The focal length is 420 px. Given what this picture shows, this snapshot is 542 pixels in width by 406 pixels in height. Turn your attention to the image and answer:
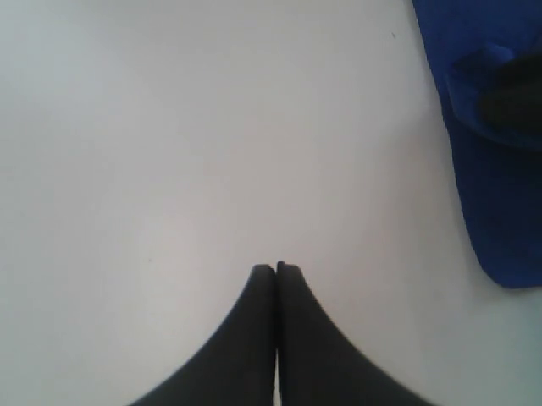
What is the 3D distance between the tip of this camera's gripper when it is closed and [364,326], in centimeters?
21.5

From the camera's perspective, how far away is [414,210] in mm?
330

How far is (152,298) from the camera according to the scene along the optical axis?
1.082 feet

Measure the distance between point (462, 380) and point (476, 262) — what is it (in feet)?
0.274

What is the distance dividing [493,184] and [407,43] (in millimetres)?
142

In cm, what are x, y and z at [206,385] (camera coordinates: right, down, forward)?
(-1.0, 3.1, 6.4)

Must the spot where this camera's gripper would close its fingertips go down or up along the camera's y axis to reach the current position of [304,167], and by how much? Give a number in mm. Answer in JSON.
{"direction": "up", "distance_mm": 46}

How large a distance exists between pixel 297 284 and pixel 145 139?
0.296 metres

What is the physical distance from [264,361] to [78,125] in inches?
14.13

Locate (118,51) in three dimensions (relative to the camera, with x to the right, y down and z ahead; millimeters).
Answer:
(-141, -125, 395)

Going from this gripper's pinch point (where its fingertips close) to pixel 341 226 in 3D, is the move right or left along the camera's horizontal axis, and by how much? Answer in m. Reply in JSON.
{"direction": "right", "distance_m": 0.056}

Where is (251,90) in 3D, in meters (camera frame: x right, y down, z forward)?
(-0.016, -0.084, 0.371)

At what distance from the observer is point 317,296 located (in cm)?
31.8

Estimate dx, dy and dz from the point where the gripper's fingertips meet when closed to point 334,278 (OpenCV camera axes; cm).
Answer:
(4.9, 4.1, 20.1)

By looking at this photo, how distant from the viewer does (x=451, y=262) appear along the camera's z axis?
317mm

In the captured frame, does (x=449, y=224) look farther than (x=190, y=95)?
No

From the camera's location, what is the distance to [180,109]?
1.222 feet

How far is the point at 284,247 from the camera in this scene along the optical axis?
331 millimetres

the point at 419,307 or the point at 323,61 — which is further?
the point at 323,61

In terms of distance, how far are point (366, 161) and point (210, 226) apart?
0.139 metres

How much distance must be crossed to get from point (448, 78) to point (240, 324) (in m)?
0.324

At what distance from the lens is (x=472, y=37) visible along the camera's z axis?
350 millimetres

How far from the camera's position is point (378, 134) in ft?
1.148

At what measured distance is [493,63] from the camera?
335 millimetres
